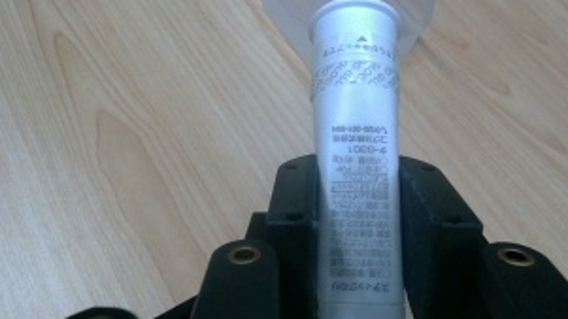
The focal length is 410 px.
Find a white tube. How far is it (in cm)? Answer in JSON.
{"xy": [355, 182], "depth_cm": 9.5}
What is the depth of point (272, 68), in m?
0.240
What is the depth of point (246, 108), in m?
0.225
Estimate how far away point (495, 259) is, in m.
0.070
